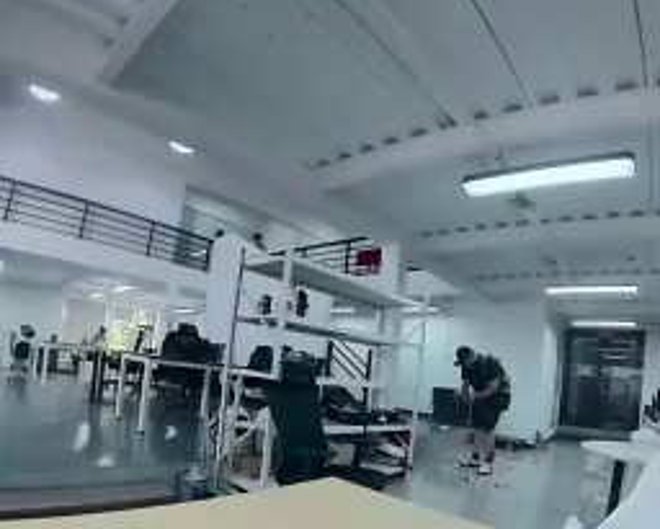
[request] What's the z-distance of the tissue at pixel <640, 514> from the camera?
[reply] 0.18 meters
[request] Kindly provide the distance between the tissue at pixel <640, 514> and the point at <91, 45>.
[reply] 2.86 meters
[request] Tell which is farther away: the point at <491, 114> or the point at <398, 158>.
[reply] the point at <398, 158>
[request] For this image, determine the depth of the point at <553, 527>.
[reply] 2.30 meters
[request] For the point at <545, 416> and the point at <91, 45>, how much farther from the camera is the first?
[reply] 2.63 meters
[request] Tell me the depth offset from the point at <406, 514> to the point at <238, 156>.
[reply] 2.10 meters
